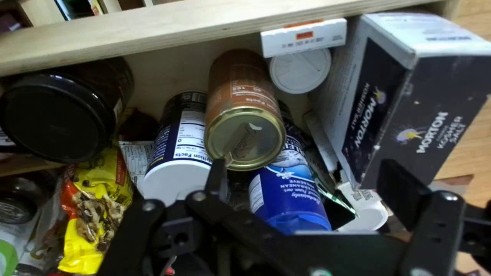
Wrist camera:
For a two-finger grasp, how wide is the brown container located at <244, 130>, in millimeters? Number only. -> 68
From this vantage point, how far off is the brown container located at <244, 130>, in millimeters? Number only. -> 257
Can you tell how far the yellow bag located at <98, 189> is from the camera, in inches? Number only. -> 12.2
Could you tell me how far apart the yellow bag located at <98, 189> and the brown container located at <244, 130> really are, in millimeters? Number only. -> 182
